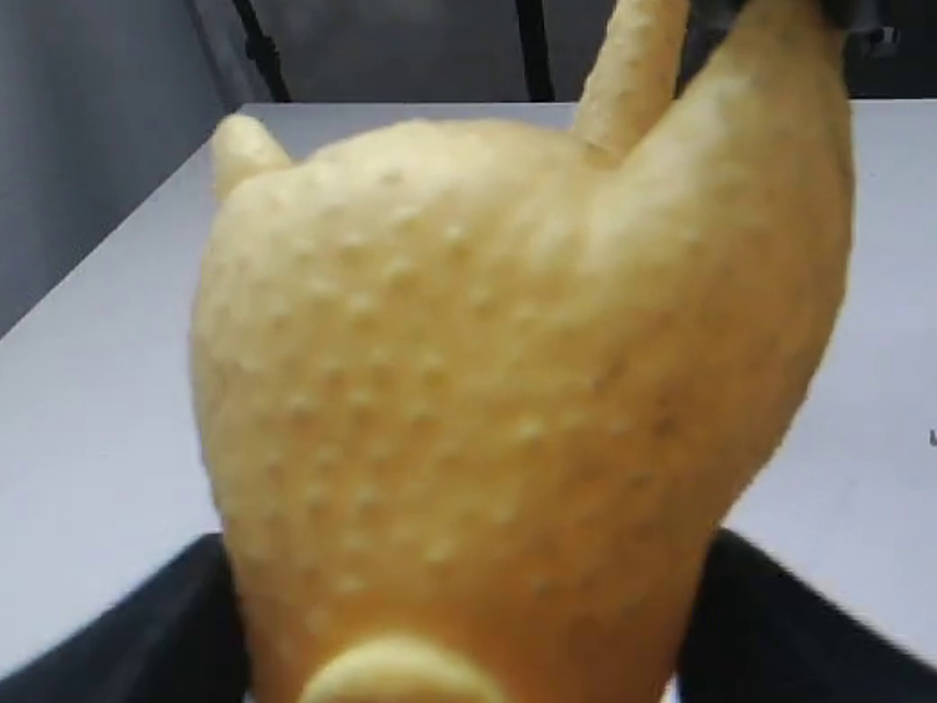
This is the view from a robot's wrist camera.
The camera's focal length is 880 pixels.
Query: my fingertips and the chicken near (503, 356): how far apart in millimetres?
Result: Approximately 49mm.
